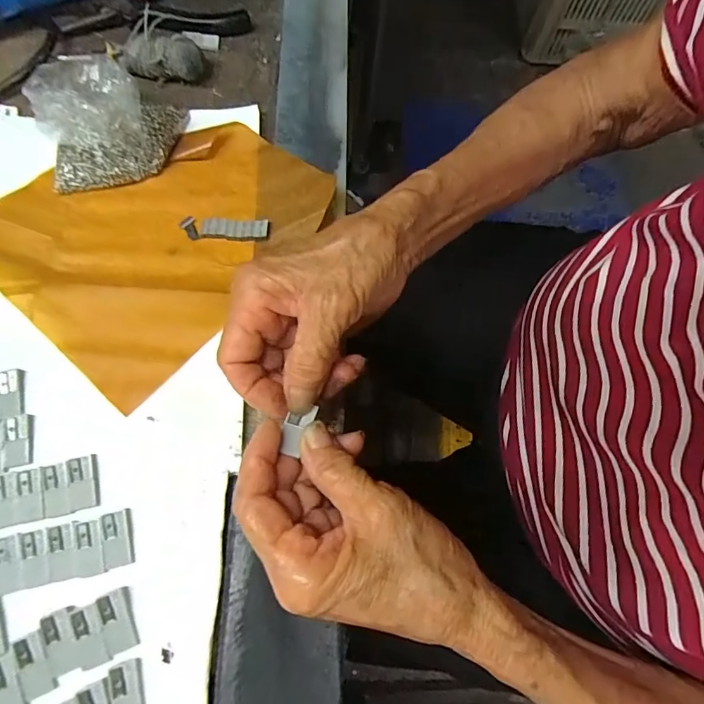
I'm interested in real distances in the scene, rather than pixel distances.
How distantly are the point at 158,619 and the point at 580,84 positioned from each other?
0.39 meters

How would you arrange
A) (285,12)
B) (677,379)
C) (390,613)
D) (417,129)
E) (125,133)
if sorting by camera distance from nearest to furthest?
(390,613) < (677,379) < (125,133) < (285,12) < (417,129)

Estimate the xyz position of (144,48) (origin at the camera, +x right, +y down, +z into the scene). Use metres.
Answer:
(-0.152, -0.223, 0.342)

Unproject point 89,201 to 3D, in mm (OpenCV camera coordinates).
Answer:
(-180, -103, 320)

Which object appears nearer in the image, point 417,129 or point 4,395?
point 4,395

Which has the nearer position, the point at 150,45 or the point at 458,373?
the point at 150,45

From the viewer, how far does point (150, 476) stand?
0.839 feet

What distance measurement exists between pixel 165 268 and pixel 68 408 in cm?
10.1

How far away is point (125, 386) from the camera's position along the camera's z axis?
0.27 meters

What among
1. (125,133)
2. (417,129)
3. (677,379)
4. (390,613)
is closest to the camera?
(390,613)

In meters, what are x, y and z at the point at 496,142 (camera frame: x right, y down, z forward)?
(0.085, -0.123, 0.274)

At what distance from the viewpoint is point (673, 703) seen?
0.673 ft

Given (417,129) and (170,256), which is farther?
(417,129)

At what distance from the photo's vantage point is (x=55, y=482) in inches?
9.90

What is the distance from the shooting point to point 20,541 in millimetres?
241

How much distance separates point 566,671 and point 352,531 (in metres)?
0.10

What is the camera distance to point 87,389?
0.878 feet

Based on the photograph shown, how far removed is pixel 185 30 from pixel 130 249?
0.20 m

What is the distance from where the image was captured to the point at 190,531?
0.25m

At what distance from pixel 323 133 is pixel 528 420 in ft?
0.81

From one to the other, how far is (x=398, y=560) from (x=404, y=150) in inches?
48.07

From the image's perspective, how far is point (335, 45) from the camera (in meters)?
0.38

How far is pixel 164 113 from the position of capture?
335mm
